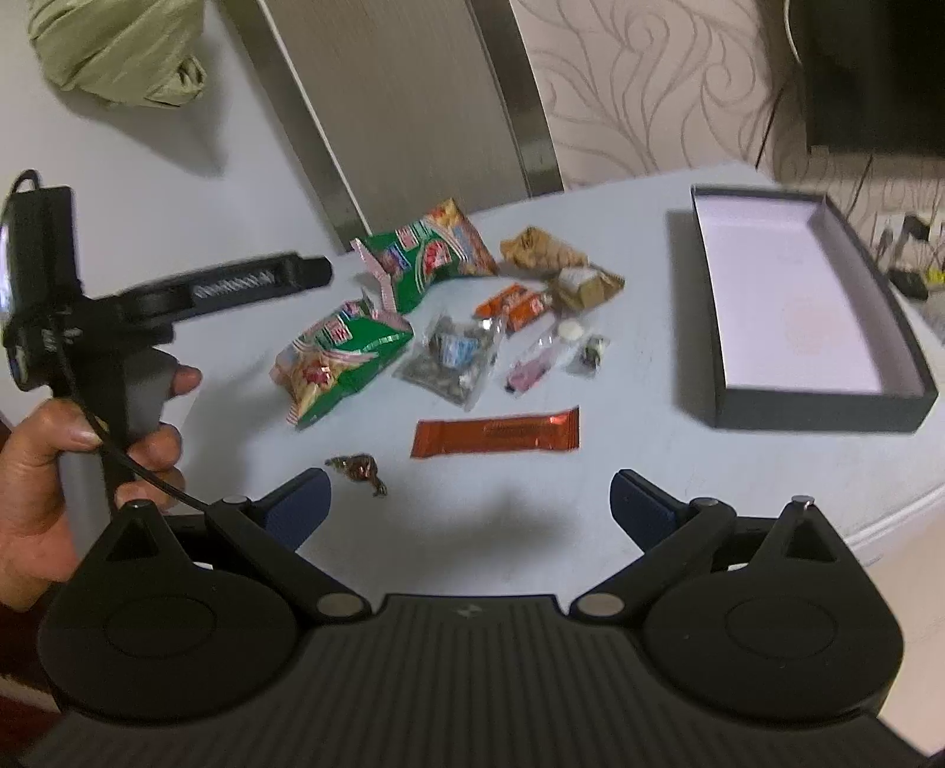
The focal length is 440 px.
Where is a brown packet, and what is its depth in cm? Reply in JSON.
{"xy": [549, 430], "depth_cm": 30.1}
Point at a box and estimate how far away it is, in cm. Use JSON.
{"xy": [815, 345], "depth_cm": 27.7}
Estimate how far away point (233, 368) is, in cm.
52.7
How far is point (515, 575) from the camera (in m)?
0.24
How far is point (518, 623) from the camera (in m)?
0.05
